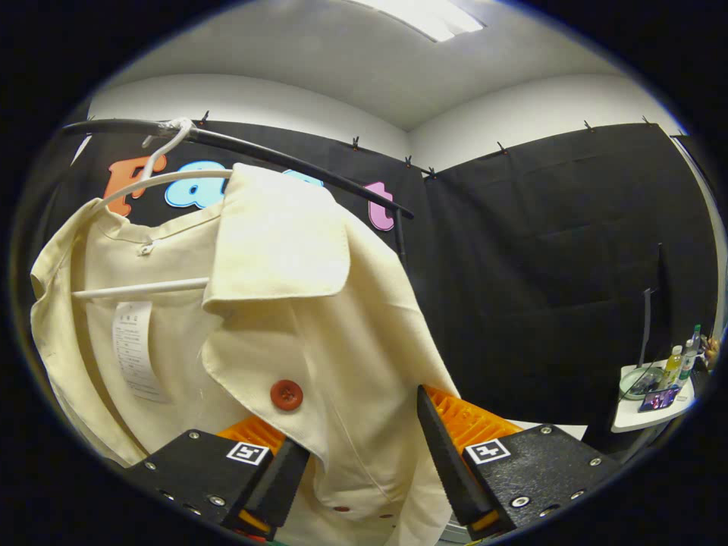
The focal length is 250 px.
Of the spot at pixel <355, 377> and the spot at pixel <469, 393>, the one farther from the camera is the spot at pixel <469, 393>.
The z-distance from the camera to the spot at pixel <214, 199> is 0.748 m.
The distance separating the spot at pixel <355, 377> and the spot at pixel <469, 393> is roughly 1.237 m.
